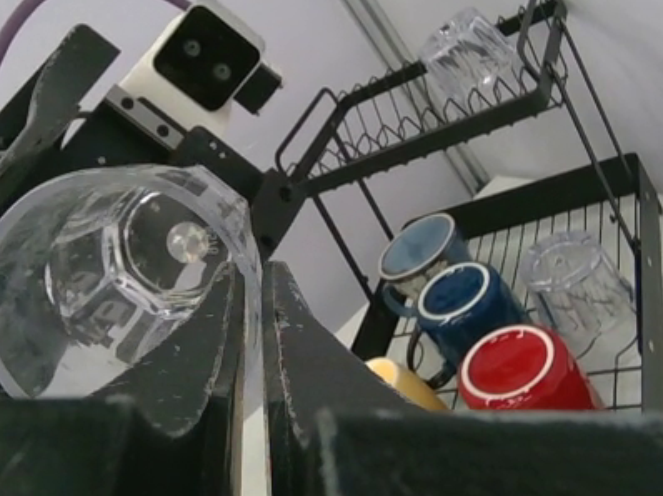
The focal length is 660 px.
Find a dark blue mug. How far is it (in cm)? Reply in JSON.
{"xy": [468, 300], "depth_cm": 55.7}
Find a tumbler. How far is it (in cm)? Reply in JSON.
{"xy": [115, 275], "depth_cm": 18.0}
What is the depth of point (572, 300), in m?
0.504
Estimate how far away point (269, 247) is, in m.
0.270
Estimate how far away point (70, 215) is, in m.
0.165
